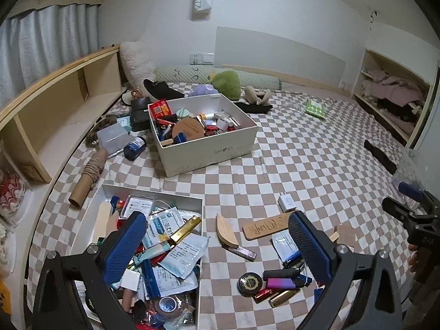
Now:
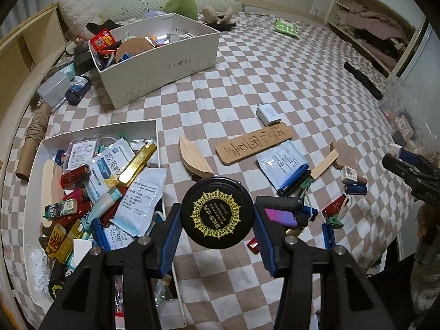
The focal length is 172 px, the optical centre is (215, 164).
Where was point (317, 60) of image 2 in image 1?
[339, 143]
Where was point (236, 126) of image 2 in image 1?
[260, 211]
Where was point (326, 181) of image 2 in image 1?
hidden
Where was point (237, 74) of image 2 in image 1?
[267, 163]
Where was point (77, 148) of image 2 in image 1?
[134, 202]
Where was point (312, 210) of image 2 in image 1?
[307, 278]
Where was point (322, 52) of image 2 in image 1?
[345, 133]
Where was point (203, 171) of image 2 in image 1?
[231, 243]
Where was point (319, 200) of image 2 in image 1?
[314, 272]
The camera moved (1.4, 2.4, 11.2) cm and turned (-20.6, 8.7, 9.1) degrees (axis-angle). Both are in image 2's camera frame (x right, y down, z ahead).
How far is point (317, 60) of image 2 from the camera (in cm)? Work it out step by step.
Match in image 1: (339, 143)
Lens distortion: too large to triangulate
Estimated depth ≈ 55.6 cm
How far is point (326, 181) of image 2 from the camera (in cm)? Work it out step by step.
Match in image 1: hidden, so can't triangulate
Estimated depth ≈ 29.7 cm
